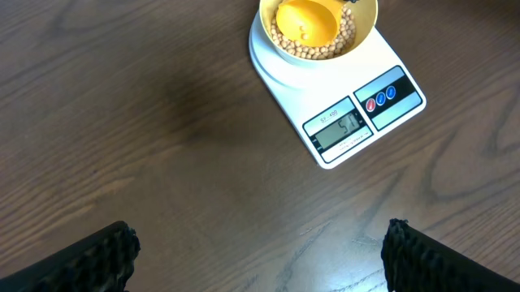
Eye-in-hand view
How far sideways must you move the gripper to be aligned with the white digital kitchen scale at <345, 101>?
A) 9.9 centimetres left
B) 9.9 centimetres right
B)
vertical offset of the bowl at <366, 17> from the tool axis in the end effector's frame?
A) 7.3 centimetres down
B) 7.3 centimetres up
B)
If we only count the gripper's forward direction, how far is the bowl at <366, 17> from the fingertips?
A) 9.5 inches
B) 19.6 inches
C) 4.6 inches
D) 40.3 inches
A)
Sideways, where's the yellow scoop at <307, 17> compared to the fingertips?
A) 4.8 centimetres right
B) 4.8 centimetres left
A)
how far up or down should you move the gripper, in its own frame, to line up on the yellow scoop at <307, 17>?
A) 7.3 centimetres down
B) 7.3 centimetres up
B)
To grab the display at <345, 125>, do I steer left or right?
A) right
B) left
A)
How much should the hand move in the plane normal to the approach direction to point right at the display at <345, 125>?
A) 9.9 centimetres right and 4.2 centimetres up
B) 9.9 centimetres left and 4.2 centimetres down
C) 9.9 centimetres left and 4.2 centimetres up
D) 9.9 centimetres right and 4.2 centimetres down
D)
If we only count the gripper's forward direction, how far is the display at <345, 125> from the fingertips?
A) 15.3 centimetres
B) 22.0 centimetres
B)
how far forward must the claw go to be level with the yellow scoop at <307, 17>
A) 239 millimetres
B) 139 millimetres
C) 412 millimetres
A)
